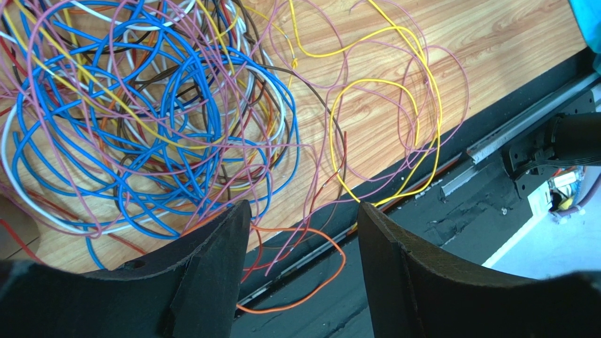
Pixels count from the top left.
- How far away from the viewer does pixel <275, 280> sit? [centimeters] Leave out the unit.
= 24.5
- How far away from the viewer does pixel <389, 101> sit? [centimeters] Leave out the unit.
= 27.6
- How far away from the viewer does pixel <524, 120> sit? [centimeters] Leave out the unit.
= 36.6
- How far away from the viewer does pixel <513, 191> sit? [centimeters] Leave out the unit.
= 35.5
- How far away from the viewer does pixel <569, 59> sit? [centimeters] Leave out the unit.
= 41.7
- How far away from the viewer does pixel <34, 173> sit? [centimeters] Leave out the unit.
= 16.8
